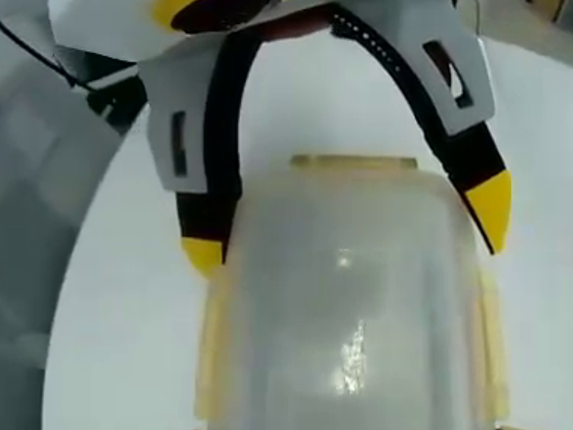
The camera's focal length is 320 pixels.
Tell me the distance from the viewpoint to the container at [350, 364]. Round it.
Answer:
6 in.
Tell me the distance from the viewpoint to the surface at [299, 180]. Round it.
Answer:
8 in.
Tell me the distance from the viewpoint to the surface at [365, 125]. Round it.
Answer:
11 in.
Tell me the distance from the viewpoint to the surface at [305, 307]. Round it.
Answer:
6 in.
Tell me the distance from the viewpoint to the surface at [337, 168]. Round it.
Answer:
8 in.
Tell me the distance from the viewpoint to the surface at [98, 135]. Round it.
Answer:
13 in.
